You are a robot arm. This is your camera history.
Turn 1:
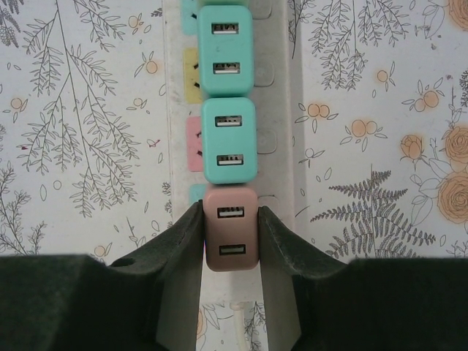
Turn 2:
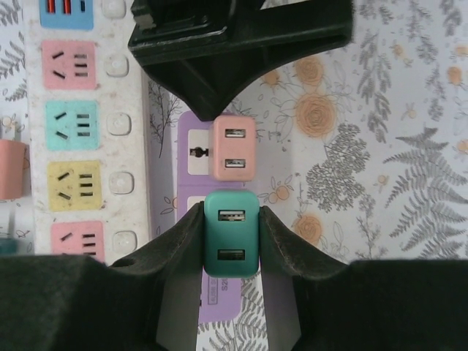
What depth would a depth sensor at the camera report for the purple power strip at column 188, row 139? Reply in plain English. Measured from the camera, the purple power strip at column 188, row 139 is 21.3 centimeters away.
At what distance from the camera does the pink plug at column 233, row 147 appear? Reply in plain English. In this image, the depth of the pink plug at column 233, row 147 is roughly 17.2 centimeters.
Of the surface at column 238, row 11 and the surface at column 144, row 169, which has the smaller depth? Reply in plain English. Comparing the surface at column 238, row 11 and the surface at column 144, row 169, the smaller distance from the camera belongs to the surface at column 238, row 11.
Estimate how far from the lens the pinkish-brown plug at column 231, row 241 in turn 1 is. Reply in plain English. The distance between the lens and the pinkish-brown plug at column 231, row 241 in turn 1 is 13.4 centimeters.
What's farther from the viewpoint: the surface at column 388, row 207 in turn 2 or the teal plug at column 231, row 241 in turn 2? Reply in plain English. From the camera's viewpoint, the farther of the surface at column 388, row 207 in turn 2 and the teal plug at column 231, row 241 in turn 2 is the surface at column 388, row 207 in turn 2.
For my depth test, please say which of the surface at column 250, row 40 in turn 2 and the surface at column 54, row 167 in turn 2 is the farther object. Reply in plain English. Ranking the surface at column 250, row 40 in turn 2 and the surface at column 54, row 167 in turn 2 by depth, the farther comes out as the surface at column 54, row 167 in turn 2.
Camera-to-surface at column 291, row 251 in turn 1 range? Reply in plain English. The surface at column 291, row 251 in turn 1 lies at roughly 8.5 centimeters from the camera.
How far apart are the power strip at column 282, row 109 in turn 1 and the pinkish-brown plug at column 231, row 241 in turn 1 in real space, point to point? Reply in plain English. The pinkish-brown plug at column 231, row 241 in turn 1 lies at a distance from the power strip at column 282, row 109 in turn 1 of about 9.0 centimeters.
